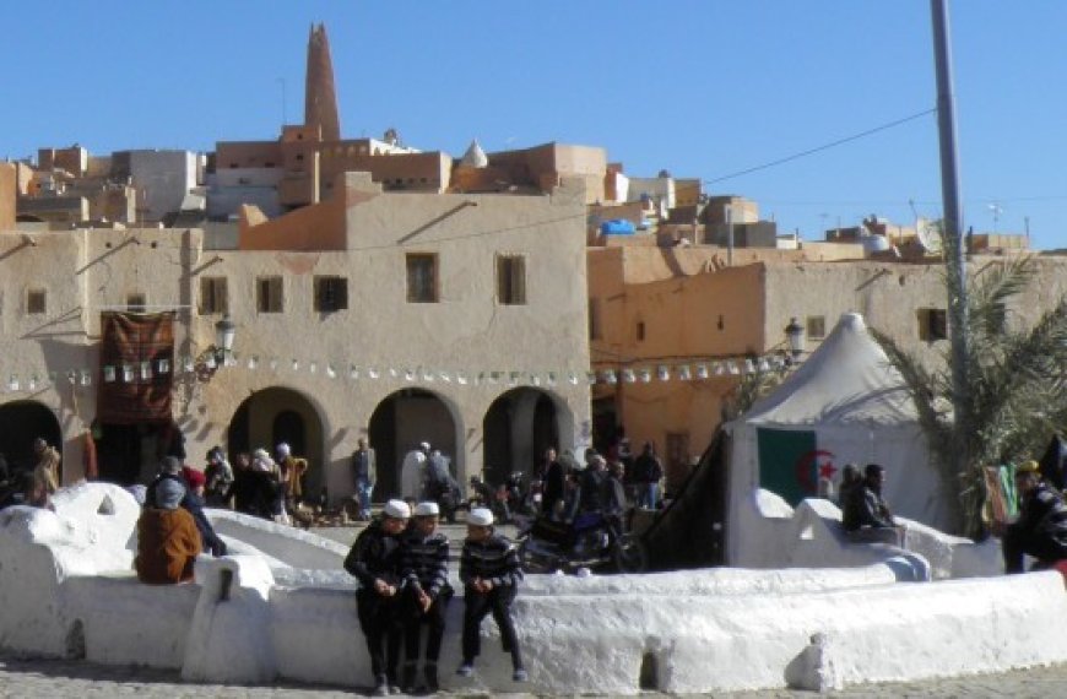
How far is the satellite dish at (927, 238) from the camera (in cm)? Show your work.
Endpoints: (923, 217), (932, 255)
Physical span ≈ 39.5 cm
Apparent span = √((932 − 923)² + (255 − 217)²) = 39 px
Focal length ≈ 1820 px
Depth = focal length × physical span / apparent span = 1820 × 39.5 / 39 = 1843.3 cm
